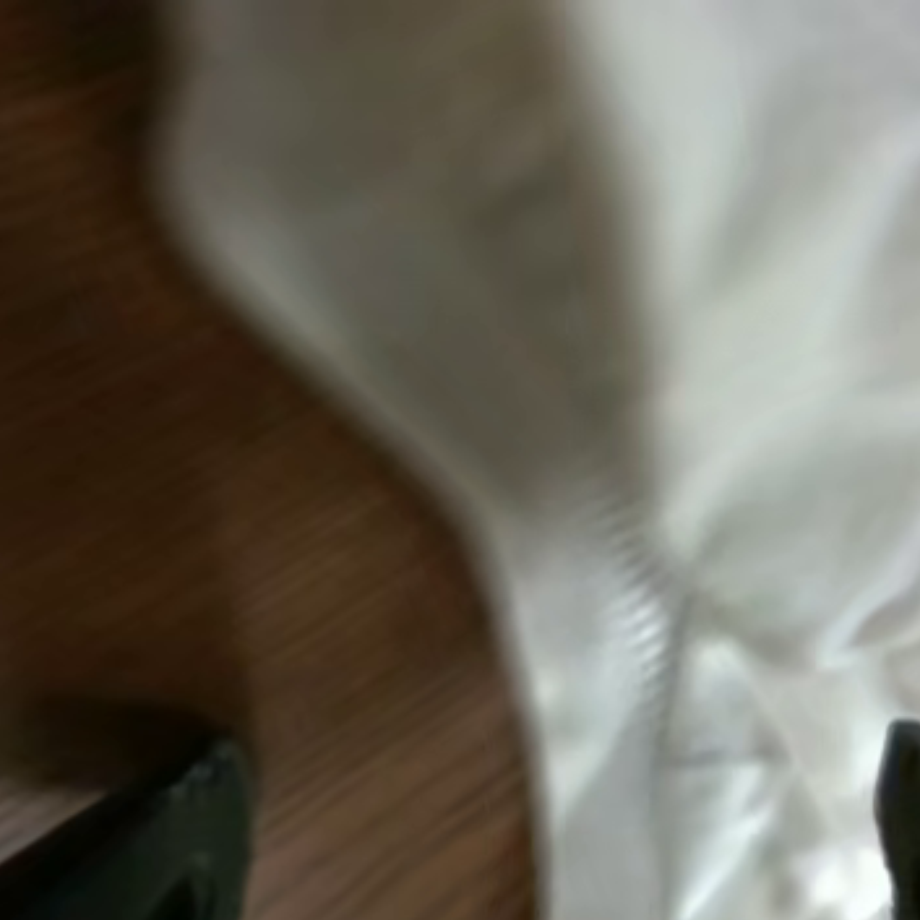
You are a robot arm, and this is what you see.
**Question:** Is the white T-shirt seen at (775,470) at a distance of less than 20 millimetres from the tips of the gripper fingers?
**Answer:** no

